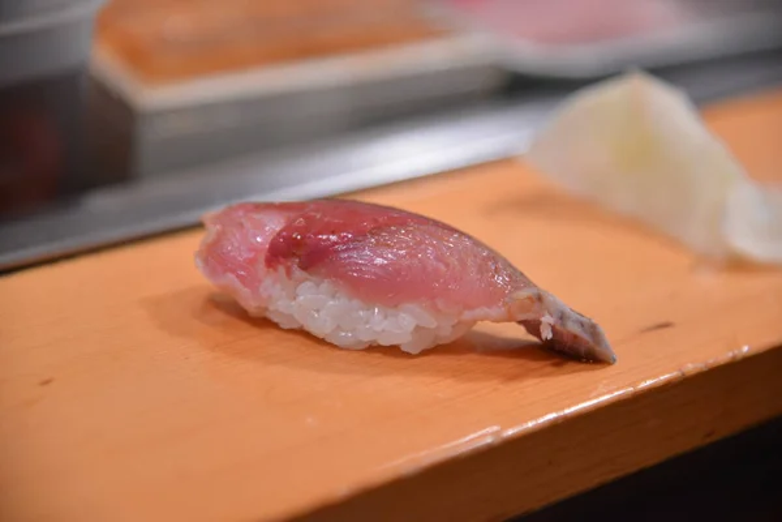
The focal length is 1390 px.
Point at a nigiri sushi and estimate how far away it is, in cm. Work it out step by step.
Pixel: (379, 278)
Opposite edges: (203, 239), (598, 325)
Apparent size = √((598 − 203)² + (325 − 239)²) = 404 px
Actual size ≈ 8.0 cm
Depth = focal length × actual size ÷ apparent size = 1390 × 8.0 ÷ 404 = 27.5 cm
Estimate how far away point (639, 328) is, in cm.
29.2
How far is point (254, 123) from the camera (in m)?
0.405
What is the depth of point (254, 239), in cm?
28.2
